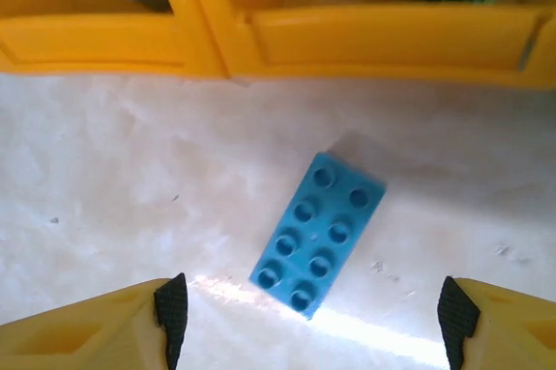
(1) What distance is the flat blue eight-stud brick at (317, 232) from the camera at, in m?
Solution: 0.154 metres.
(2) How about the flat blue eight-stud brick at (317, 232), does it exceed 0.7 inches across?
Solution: Yes.
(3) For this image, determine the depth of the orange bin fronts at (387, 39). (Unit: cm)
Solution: 12.3 centimetres.
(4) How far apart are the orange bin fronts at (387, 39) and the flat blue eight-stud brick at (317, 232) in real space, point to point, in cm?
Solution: 7.9 centimetres.
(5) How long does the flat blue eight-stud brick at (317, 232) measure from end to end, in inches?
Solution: 2.5 inches.
